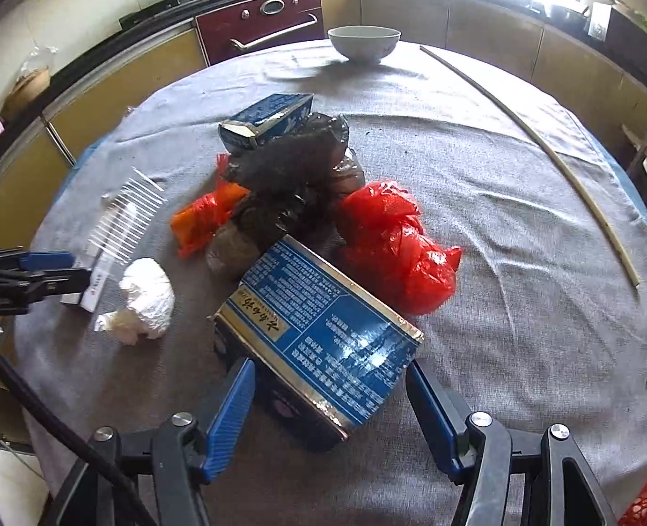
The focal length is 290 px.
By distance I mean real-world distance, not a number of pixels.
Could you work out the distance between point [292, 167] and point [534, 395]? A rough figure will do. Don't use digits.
eighteen centimetres
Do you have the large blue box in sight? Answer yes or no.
yes
